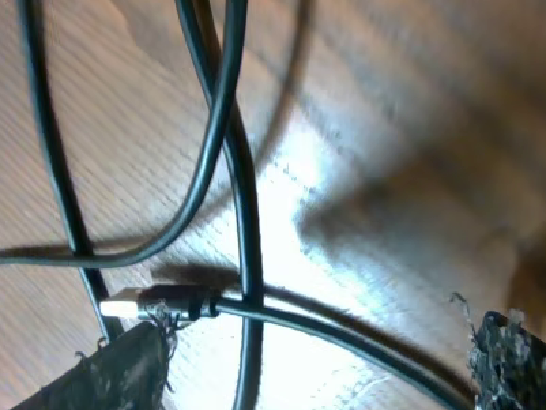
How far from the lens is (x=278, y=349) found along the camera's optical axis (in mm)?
135

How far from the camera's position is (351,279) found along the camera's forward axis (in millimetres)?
117

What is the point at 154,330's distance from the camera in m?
0.096

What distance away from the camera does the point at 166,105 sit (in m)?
0.129

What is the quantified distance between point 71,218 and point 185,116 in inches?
2.48

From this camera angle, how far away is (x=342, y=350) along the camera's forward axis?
0.409 ft

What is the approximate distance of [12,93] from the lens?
0.516 feet

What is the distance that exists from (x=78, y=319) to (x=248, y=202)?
0.315 feet

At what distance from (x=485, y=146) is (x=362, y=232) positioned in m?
0.036

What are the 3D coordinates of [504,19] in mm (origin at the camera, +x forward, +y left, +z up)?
(86, -47, 38)

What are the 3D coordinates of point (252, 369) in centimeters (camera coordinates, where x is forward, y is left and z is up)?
(14.0, 0.6, -5.2)

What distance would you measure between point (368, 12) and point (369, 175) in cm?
3.7

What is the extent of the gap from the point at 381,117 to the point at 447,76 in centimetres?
1.7

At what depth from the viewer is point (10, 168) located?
16.9 cm

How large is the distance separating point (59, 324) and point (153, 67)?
0.374ft

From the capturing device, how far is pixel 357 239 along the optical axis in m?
0.113

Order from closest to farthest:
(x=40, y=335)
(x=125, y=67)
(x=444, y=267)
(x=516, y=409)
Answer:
(x=516, y=409) < (x=444, y=267) < (x=125, y=67) < (x=40, y=335)

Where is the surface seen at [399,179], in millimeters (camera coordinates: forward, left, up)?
(104, -31, 6)

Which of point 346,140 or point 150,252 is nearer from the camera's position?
point 346,140

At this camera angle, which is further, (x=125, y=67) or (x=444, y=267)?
(x=125, y=67)

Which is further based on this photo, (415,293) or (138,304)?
(138,304)

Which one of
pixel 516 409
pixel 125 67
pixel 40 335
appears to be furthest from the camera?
pixel 40 335

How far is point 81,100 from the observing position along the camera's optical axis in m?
0.144
